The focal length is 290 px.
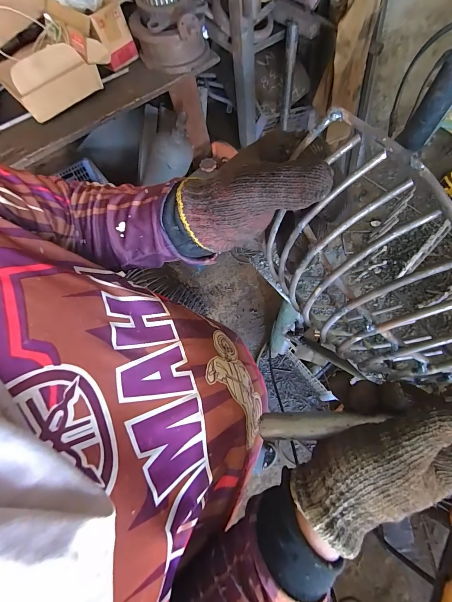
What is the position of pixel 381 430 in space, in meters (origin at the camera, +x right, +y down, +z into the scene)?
(0.108, 0.088, 0.193)

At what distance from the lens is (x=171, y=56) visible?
877 millimetres

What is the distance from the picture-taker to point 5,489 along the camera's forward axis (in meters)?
0.130

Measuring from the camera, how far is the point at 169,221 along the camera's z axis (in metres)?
0.268

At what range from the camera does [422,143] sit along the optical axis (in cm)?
53.4

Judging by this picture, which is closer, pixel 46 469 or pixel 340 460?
pixel 46 469

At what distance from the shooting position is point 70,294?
0.725 ft

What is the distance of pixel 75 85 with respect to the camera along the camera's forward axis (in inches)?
32.93

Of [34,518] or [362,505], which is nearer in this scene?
[34,518]

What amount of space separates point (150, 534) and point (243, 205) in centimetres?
22.0

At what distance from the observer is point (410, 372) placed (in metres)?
0.187

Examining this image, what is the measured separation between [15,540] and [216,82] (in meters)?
1.600

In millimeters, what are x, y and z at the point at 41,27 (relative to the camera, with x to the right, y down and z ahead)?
(-539, -819, 886)

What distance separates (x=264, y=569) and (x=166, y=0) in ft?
3.970

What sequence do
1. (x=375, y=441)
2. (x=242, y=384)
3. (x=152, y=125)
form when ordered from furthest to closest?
(x=152, y=125) > (x=242, y=384) > (x=375, y=441)

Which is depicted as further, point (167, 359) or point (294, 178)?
point (167, 359)

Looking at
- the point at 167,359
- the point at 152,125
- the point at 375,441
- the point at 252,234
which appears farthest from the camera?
the point at 152,125

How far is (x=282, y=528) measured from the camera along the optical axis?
22.8 cm

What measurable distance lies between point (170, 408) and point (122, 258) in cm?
16.0

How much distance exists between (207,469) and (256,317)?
111.8cm

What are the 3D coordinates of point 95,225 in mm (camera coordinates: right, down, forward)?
(-128, -79, 308)

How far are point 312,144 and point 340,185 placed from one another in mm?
38

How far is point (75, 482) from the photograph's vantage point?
143 mm
